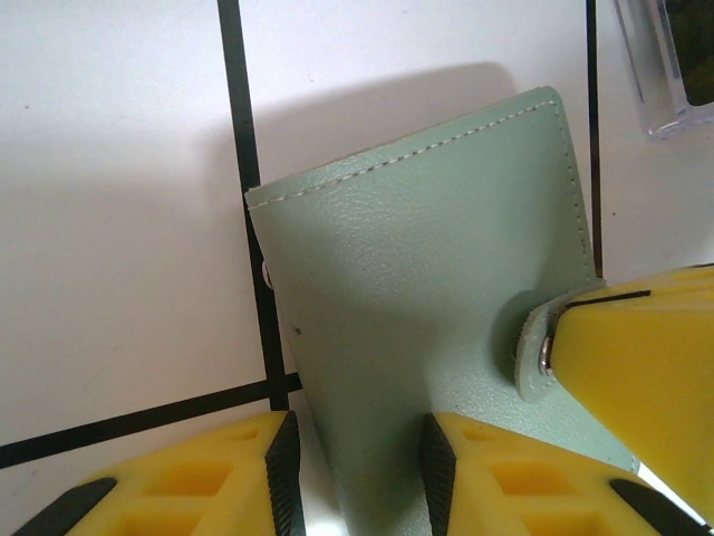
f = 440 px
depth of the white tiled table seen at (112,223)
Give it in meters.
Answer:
Approximately 0.077 meters.
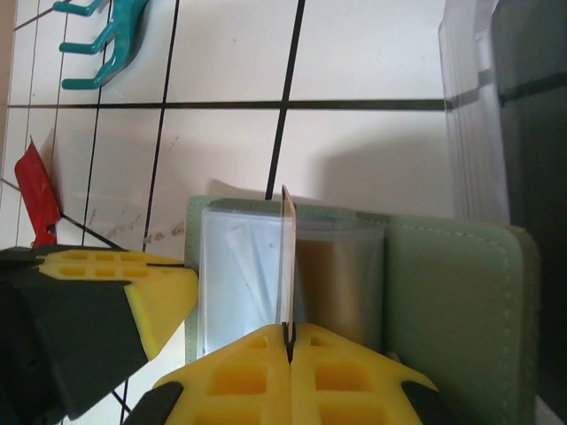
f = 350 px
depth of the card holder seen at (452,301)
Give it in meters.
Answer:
Approximately 0.067 meters.
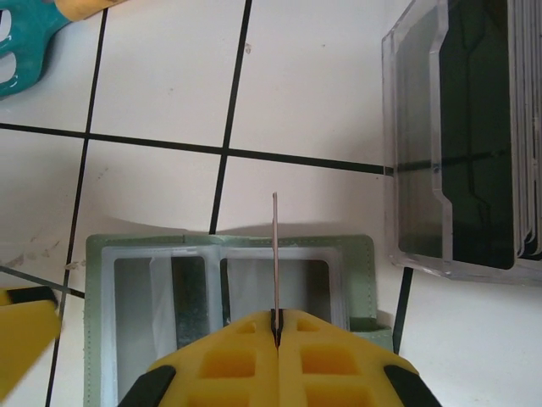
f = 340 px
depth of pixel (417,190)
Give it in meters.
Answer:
Approximately 0.135 meters.
